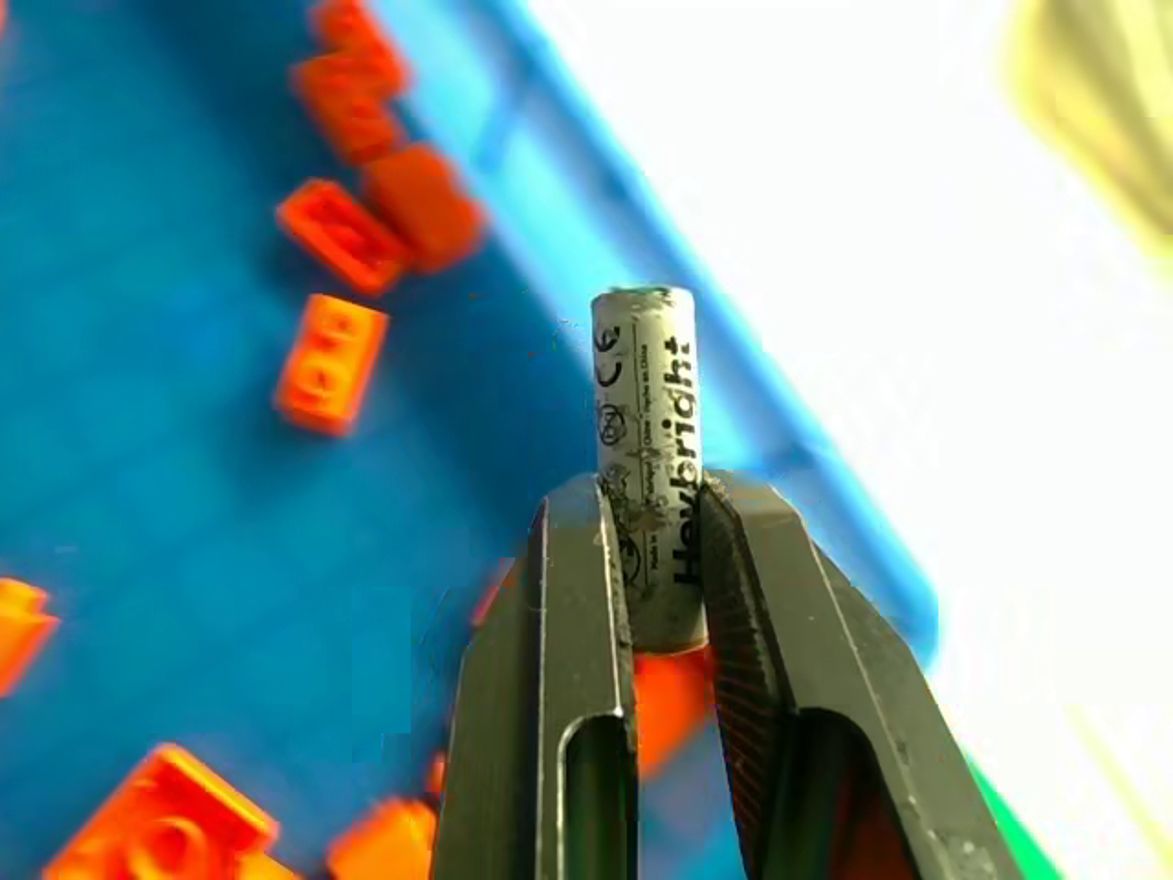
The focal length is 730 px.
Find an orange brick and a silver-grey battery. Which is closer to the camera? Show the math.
Orange brick: at (336, 349), depth ≈ 18.3 cm
Silver-grey battery: at (642, 325), depth ≈ 9.6 cm
Comparison: 9.6 < 18.3
Closer to the camera: silver-grey battery
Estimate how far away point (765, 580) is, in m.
0.070
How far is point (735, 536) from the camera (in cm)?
8.0
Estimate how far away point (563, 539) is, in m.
0.079
